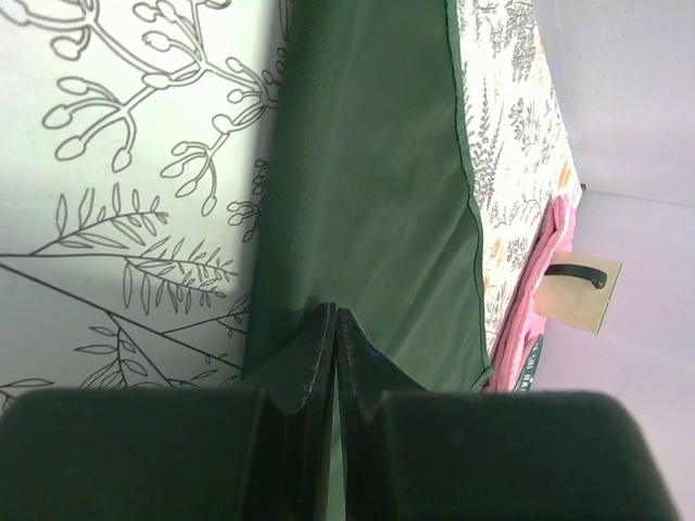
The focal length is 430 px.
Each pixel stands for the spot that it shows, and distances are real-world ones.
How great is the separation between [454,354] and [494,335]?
0.165m

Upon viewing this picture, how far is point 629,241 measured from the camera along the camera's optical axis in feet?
2.351

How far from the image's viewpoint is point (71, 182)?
7.6 cm

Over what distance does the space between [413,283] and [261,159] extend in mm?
118

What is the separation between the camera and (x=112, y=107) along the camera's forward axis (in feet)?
0.256

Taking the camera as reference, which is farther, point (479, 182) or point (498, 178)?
point (498, 178)

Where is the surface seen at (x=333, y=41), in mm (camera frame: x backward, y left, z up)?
(-115, 1, 61)

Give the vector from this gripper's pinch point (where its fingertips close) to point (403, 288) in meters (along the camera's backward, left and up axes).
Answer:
(-0.050, -0.032, 0.007)

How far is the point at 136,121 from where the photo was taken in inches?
3.25

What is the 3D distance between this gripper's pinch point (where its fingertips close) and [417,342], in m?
0.098

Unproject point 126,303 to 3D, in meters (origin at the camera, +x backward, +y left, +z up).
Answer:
(-0.092, 0.046, -0.008)

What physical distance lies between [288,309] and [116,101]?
7.1 centimetres

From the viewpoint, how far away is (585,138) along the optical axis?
49.6 cm

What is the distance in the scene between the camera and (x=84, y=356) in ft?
0.286

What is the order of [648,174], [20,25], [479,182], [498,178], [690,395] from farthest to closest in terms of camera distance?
1. [690,395]
2. [648,174]
3. [498,178]
4. [479,182]
5. [20,25]

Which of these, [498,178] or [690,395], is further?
[690,395]

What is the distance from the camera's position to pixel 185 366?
0.359ft

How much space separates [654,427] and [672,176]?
0.403 meters

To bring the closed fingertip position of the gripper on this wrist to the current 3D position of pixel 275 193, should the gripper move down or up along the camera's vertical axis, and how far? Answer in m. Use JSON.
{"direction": "up", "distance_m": 0.037}

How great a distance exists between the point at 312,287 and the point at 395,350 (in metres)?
0.088

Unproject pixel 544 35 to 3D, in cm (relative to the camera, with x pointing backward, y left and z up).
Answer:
(-28.8, -14.1, 15.7)

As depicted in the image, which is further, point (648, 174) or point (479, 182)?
point (648, 174)

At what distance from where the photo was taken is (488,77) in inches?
8.83

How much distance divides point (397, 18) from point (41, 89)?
113 millimetres

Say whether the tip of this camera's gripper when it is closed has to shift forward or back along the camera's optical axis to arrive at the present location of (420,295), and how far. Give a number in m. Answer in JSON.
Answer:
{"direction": "forward", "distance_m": 0.071}

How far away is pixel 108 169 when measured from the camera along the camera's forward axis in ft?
0.265

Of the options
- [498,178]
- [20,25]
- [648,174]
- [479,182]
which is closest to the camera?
[20,25]
